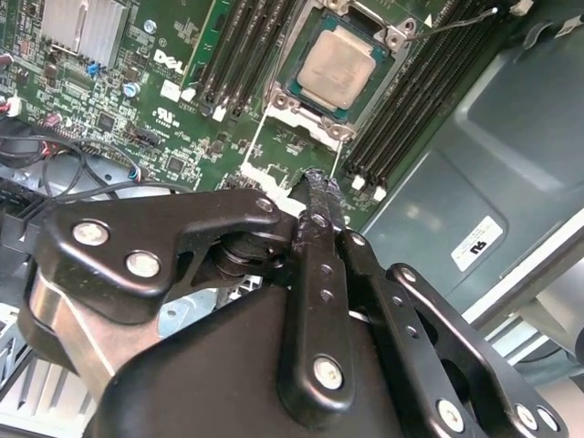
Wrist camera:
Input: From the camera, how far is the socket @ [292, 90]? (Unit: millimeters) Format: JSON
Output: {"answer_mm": 252}
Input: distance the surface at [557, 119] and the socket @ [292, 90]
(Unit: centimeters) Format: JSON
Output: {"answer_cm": 15.6}
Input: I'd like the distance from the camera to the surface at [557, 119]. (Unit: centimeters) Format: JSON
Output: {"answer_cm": 18.3}
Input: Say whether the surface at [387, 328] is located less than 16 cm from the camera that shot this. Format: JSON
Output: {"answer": true}
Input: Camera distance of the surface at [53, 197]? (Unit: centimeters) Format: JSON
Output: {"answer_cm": 27.8}
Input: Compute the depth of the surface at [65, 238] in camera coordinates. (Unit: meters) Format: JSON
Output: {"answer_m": 0.064}
